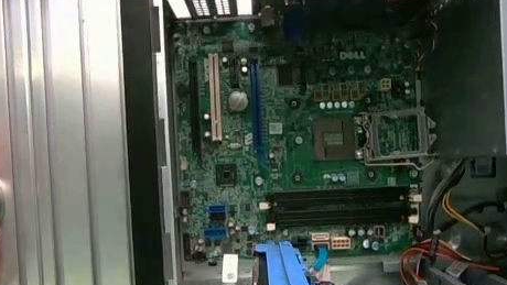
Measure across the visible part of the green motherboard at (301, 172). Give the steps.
Actual size ≈ 20.5 cm
Edge pixels: (298, 44), (304, 250)
Apparent size = √((304 - 298)² + (250 - 44)²) = 206 px
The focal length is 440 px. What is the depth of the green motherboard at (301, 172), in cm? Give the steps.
Distance from the camera = focal length · actual size / apparent size = 440 · 20.5 / 206 = 43.8 cm
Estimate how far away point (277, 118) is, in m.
0.44
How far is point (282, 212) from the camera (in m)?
0.44
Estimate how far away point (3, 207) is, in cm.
45.8
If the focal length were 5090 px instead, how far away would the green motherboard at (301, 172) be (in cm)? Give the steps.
Distance from the camera = focal length · actual size / apparent size = 5090 · 20.5 / 206 = 506.5 cm
